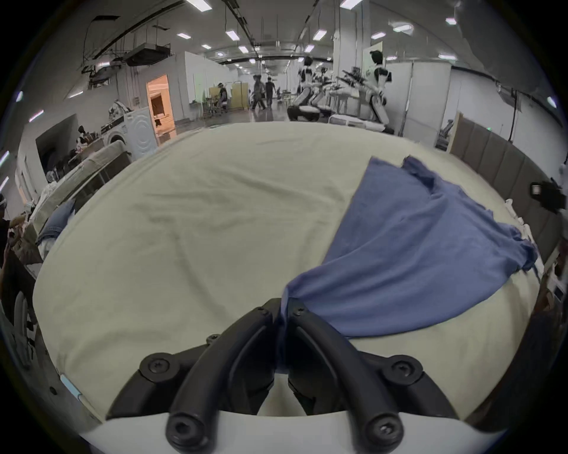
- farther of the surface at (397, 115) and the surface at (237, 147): surface at (397, 115)
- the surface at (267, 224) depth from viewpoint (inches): 8.1
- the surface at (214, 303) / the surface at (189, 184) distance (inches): 9.7
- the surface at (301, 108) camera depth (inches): 118.1
